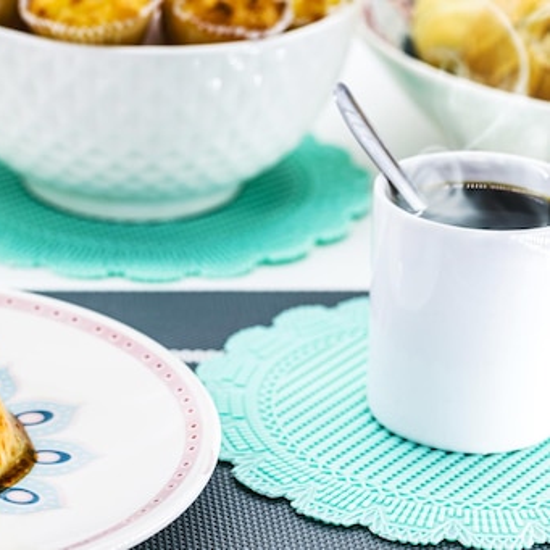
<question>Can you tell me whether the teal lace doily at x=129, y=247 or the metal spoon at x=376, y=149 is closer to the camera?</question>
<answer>That would be the metal spoon.</answer>
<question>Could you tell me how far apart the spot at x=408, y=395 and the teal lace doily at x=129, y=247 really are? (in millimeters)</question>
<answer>I'd say 201 millimeters.</answer>
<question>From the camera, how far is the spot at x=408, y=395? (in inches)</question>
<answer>About 30.8 inches.</answer>
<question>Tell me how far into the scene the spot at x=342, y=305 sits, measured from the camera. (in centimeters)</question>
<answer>89.4 centimeters, roughly.</answer>
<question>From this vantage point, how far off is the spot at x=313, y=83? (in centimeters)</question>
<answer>The camera is 95.8 centimeters from the spot at x=313, y=83.</answer>
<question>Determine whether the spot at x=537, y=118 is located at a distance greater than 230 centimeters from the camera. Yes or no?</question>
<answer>No.</answer>
